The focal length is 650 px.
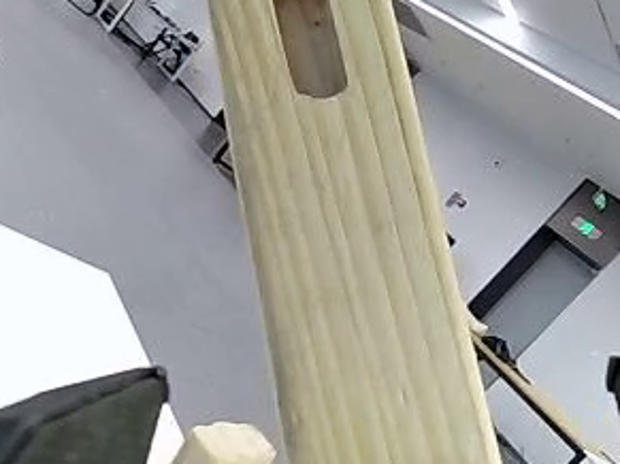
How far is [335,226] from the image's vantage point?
0.113m

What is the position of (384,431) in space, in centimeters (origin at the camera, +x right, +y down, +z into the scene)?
(1.1, 3.1, 9.8)

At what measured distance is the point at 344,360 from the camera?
0.103 meters

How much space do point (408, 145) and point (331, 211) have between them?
0.019 meters

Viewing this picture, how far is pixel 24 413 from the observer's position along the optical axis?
77mm

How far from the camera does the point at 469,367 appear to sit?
0.336 ft

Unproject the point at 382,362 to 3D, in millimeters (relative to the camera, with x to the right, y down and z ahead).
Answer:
(12, 21, 103)

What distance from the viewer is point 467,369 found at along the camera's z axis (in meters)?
0.102

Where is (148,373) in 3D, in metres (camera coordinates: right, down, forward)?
(-0.023, 0.020, 0.096)

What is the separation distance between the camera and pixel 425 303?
0.107 metres

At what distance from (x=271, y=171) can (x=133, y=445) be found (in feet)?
0.168

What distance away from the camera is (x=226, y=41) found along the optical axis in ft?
0.428

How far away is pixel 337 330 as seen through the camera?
0.105 meters

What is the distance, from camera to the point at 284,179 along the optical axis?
0.117m
